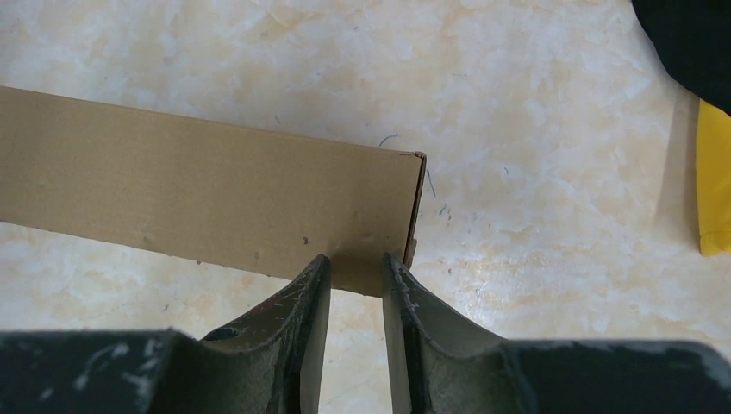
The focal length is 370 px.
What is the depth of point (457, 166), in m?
0.329
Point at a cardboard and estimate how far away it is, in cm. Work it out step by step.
Pixel: (229, 196)
Edge pixels: (192, 259), (214, 122)
Span in the image = √((214 − 192)² + (259 − 122)²) = 139 px
True span ≈ 5.9 cm
Distance from the camera = focal length × true span / span in the image = 370 × 5.9 / 139 = 15.7 cm
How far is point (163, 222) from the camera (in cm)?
15.9
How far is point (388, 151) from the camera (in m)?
0.153
